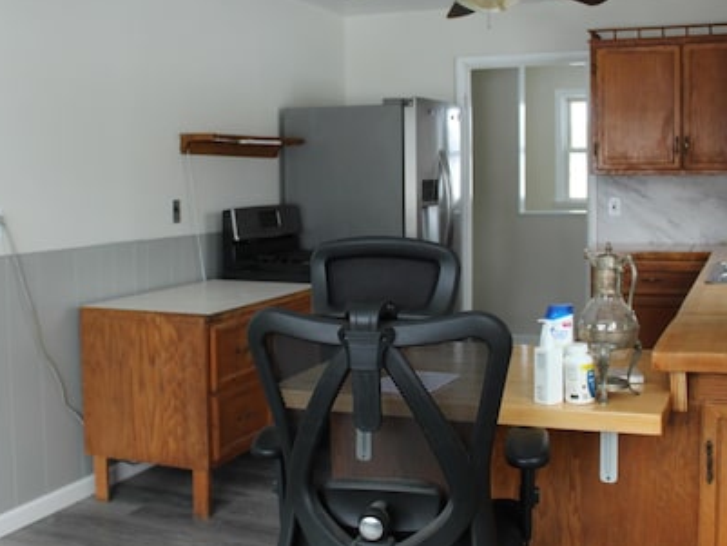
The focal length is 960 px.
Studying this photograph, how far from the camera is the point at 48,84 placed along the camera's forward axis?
371 cm

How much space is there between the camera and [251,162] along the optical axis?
5.13 metres

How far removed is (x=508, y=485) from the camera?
7.69ft

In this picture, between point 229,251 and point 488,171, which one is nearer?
point 229,251

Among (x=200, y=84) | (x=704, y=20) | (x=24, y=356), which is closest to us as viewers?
(x=24, y=356)

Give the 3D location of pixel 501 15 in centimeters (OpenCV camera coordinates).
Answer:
(84, -158, 584)

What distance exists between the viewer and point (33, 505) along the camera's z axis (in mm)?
3677

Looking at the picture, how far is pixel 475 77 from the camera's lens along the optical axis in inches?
291

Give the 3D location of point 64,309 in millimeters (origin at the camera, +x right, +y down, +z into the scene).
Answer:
(-1184, 143, 3806)

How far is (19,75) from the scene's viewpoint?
11.7ft

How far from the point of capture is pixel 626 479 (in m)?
2.27

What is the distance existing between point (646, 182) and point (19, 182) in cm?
371

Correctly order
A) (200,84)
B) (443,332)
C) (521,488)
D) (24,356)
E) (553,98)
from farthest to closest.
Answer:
1. (553,98)
2. (200,84)
3. (24,356)
4. (521,488)
5. (443,332)

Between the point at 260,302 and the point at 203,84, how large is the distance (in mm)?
1331

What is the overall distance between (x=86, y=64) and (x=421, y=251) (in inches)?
93.2

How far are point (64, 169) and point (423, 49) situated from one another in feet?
9.69

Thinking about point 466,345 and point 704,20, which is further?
point 704,20

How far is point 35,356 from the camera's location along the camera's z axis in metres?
3.68

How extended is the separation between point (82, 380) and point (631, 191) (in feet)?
11.4

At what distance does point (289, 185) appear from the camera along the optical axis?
545 centimetres

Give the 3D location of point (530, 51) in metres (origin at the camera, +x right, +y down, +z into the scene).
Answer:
(1.02, -1.35, 5.83)

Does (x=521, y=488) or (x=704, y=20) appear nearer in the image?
(x=521, y=488)

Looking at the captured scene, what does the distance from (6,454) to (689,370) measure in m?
2.52
